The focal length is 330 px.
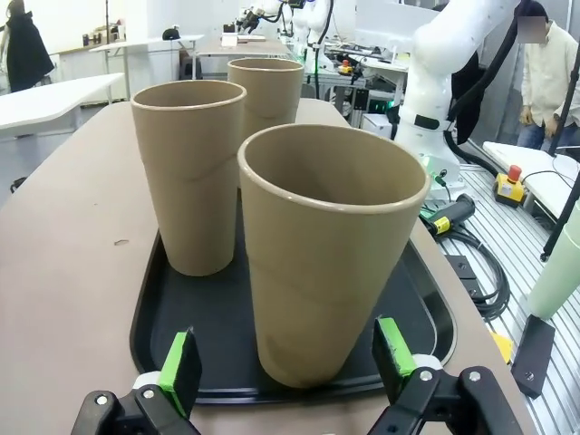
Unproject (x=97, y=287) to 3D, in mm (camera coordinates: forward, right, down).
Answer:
(266, -178, 61)

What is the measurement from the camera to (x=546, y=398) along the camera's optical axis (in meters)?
0.314

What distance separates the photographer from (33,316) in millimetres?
225

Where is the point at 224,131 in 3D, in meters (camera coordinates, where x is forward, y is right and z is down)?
(0.209, -0.043, -0.059)

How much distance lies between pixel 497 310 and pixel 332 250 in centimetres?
48.4

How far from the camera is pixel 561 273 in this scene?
0.387 m

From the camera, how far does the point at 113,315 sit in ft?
0.803

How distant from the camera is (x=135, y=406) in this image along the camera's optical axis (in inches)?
3.42

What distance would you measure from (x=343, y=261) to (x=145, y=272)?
208 millimetres

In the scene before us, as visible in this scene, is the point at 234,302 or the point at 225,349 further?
the point at 234,302

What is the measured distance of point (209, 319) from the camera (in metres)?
0.253

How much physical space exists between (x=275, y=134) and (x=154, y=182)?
0.112 metres

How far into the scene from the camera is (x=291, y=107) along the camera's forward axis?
1.136ft

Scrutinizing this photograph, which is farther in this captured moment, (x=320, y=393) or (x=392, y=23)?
(x=392, y=23)

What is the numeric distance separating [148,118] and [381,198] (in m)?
0.151

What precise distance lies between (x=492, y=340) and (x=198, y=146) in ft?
0.963

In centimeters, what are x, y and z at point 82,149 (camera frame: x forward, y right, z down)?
(50.8, -37.6, -13.2)

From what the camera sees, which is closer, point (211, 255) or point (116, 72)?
point (211, 255)

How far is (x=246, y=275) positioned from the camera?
0.298 m

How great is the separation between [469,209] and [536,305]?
255 millimetres

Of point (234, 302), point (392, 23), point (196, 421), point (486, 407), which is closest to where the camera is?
point (486, 407)

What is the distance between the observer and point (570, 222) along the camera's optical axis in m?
0.373

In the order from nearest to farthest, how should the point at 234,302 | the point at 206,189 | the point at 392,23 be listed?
the point at 206,189 < the point at 234,302 < the point at 392,23
